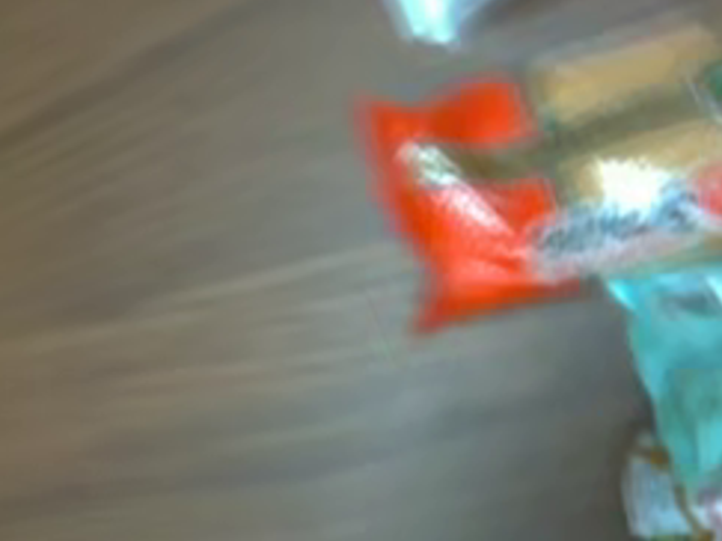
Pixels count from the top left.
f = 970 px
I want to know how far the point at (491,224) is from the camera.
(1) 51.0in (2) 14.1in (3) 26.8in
2

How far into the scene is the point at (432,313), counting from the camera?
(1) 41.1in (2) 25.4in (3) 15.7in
3

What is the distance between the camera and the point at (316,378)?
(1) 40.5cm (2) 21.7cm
1

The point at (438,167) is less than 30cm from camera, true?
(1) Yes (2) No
2

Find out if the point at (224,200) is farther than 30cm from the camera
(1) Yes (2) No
1

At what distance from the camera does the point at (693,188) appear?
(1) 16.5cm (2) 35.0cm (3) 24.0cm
2

